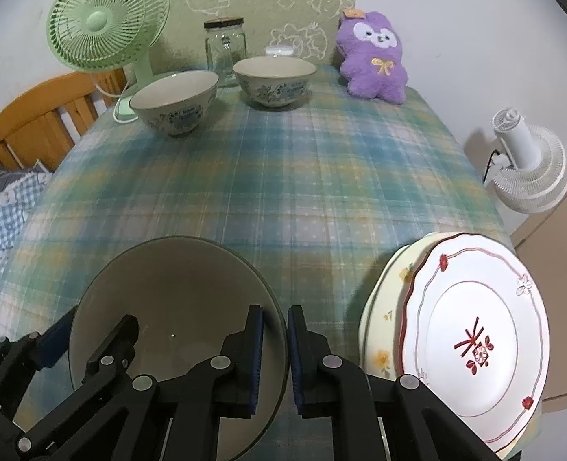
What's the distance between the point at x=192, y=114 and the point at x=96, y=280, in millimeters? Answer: 235
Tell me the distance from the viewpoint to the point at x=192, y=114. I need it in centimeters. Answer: 28
